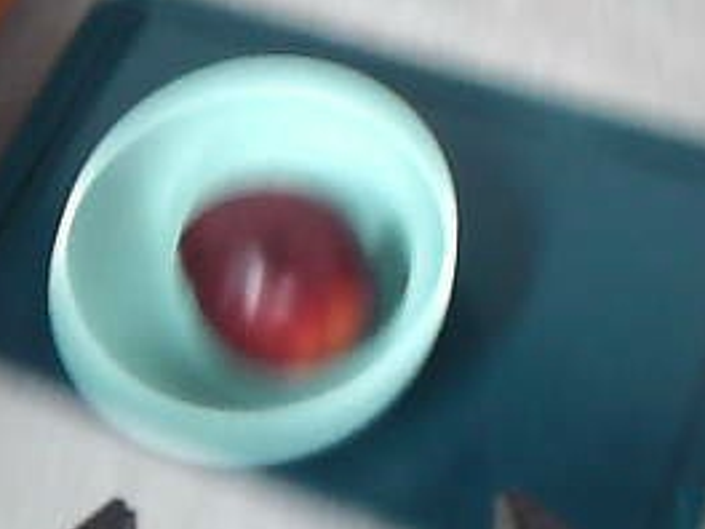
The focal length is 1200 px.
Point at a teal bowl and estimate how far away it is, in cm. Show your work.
Location: (263, 118)
Edges: (65, 212), (443, 307)
Apparent span = √((443 − 65)² + (307 − 212)²) = 390 px
Real span ≈ 11.9 cm
Depth = focal length × real span ÷ apparent span = 1200 × 11.9 ÷ 390 = 36.6 cm
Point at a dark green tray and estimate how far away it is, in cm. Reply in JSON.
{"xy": [628, 252], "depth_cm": 38.9}
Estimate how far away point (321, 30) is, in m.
0.44
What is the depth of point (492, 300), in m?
0.39
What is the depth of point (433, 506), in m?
0.37
